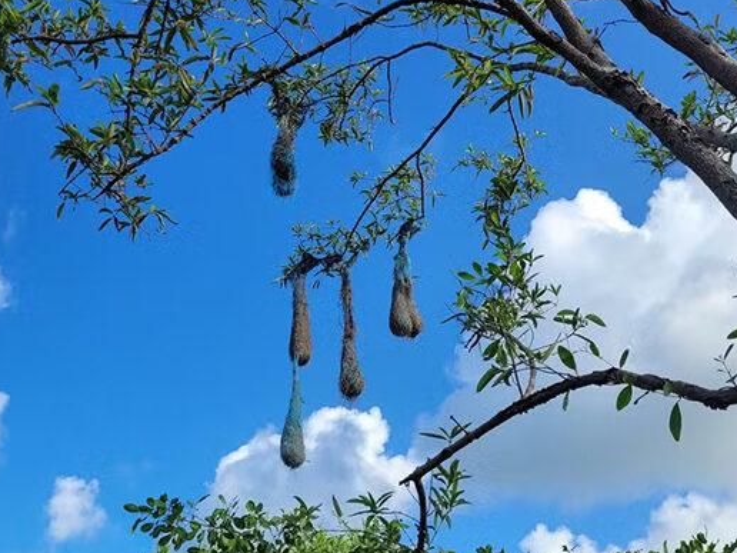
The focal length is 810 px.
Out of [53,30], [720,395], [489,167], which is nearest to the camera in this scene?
[720,395]

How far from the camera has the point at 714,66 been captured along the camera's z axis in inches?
79.4

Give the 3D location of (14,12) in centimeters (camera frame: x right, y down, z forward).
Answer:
(-101, -75, 229)

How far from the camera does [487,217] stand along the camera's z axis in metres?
2.77

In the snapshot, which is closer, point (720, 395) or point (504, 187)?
point (720, 395)

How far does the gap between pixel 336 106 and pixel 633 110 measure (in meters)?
1.75

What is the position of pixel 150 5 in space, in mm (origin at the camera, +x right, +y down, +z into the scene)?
(-614, -765, 2283)

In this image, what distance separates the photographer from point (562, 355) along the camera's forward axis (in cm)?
165

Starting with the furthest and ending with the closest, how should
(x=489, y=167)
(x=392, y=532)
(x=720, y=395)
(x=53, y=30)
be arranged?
(x=489, y=167) → (x=53, y=30) → (x=392, y=532) → (x=720, y=395)

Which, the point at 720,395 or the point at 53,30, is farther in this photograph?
the point at 53,30

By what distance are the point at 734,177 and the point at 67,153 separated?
5.36ft

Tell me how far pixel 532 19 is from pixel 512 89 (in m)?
0.18

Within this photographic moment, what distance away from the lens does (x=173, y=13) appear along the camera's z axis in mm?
2339

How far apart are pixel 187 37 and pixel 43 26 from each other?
0.68 m

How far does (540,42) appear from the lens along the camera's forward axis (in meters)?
1.99

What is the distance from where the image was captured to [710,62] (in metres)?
2.04

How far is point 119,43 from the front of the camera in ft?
8.25

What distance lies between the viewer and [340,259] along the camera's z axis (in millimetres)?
4117

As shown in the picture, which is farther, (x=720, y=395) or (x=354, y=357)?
(x=354, y=357)

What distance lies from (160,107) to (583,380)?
1.51 meters

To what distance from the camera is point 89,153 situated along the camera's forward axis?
215cm

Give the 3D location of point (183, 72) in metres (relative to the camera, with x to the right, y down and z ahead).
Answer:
(-0.53, -0.58, 2.32)

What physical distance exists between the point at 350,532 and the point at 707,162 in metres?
1.26
